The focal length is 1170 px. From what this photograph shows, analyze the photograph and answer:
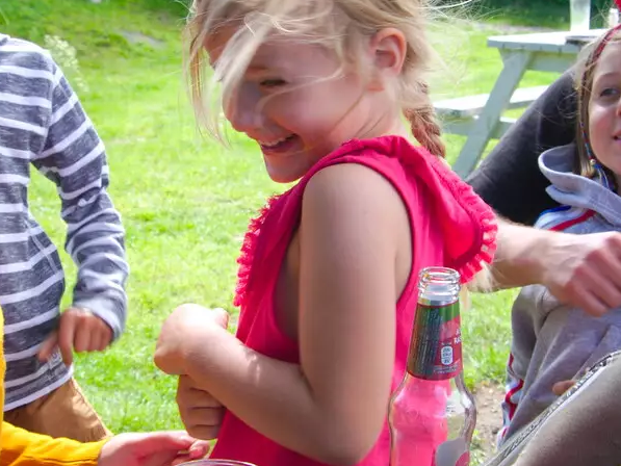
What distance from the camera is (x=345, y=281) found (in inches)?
58.8

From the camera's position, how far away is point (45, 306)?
2.68 m

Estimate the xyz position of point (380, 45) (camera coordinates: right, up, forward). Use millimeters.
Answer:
(105, 284, 1749)

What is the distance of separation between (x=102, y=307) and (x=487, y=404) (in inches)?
83.9

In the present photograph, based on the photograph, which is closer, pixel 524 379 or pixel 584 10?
pixel 524 379

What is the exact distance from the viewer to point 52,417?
2.75 m

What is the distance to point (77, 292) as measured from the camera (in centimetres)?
280

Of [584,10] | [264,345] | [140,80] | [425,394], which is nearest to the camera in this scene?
[425,394]

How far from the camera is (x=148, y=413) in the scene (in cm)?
416

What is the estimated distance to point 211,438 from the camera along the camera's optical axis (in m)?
1.77

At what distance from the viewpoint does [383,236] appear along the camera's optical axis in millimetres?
1531

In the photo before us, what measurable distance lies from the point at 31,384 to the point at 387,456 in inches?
50.8

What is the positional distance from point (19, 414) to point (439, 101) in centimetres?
524

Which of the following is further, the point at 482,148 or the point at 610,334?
the point at 482,148

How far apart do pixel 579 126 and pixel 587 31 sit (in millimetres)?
4492

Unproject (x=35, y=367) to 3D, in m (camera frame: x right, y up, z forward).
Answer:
(-0.63, -0.31, 2.68)

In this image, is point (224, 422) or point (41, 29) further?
point (41, 29)

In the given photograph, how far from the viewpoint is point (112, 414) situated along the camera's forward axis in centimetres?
416

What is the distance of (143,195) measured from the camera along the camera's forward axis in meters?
7.10

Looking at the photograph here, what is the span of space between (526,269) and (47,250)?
1.13 m

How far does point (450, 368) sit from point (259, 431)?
0.38m

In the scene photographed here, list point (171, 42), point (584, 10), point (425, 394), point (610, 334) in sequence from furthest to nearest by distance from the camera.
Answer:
point (171, 42)
point (584, 10)
point (610, 334)
point (425, 394)

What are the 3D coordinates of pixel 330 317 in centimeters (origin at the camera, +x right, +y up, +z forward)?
(3, -11, 149)
